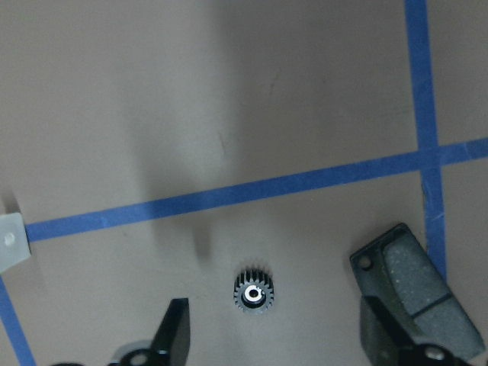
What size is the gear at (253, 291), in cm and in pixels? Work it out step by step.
Actual size: about 2.3 cm
Edge pixels: (253, 268), (253, 313)
Size in the image = 313 - 268 = 45 px
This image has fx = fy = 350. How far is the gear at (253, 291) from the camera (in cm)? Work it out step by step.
Distance from the camera = focal length * actual size / size in the image = 350 * 2.3 / 45 = 17.9 cm
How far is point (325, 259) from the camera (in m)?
0.191
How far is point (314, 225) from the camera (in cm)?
18.7
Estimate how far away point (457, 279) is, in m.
0.194
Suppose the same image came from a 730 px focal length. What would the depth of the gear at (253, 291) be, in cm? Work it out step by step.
Distance from the camera = focal length * actual size / size in the image = 730 * 2.3 / 45 = 37.3 cm
